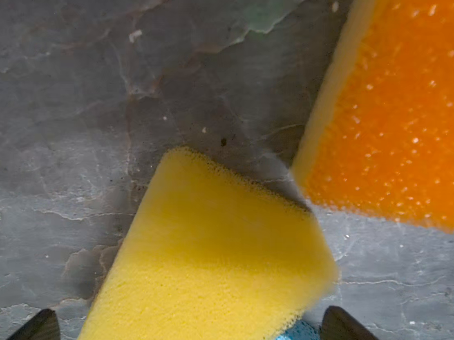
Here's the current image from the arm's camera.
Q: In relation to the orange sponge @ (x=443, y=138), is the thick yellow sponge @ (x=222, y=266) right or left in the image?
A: left
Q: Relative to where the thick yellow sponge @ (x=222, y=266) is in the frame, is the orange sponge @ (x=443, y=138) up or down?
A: up
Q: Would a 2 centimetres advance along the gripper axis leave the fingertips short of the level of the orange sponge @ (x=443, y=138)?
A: no
